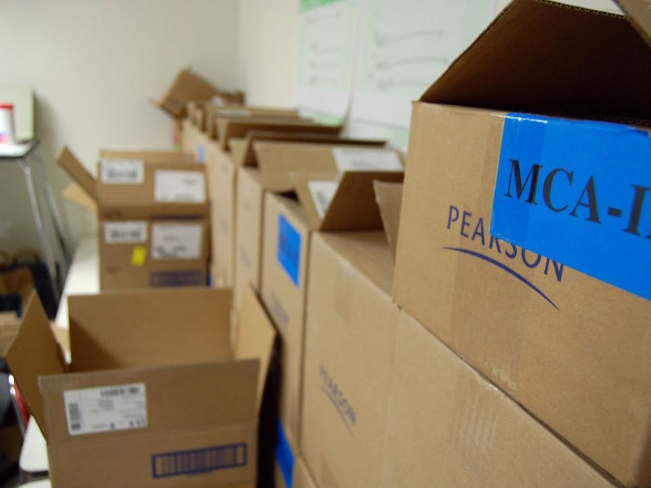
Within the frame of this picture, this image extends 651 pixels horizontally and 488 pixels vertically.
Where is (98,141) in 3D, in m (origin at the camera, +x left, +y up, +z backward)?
(1.47, 0.67, -3.34)

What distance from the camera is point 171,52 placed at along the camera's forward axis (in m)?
3.31

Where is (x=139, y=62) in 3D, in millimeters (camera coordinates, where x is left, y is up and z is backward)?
(1190, 1158, -3281)

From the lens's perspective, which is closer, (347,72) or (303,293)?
(303,293)

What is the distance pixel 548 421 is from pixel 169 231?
5.92 ft

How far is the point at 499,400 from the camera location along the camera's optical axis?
397 mm

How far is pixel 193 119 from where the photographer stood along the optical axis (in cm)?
268

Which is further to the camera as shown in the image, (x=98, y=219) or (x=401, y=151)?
(x=98, y=219)

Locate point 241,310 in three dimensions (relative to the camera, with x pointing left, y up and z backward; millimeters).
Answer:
(212, -169, -1295)

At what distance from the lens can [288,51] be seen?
7.41 ft

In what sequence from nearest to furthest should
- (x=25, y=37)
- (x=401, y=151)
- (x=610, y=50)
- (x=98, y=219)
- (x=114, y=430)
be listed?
1. (x=610, y=50)
2. (x=114, y=430)
3. (x=401, y=151)
4. (x=98, y=219)
5. (x=25, y=37)

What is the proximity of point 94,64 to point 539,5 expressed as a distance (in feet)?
11.2

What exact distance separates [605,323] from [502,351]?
10cm

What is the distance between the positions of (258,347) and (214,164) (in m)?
0.96

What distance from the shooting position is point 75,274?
2544mm

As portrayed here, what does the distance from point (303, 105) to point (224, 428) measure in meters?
1.43

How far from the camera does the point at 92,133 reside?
3316 millimetres

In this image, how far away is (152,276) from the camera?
6.59 feet

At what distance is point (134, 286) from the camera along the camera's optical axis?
201 cm

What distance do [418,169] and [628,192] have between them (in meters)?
0.23

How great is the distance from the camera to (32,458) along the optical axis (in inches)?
44.5

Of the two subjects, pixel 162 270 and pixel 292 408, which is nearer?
pixel 292 408

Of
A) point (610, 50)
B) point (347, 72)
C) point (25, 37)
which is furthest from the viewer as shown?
point (25, 37)
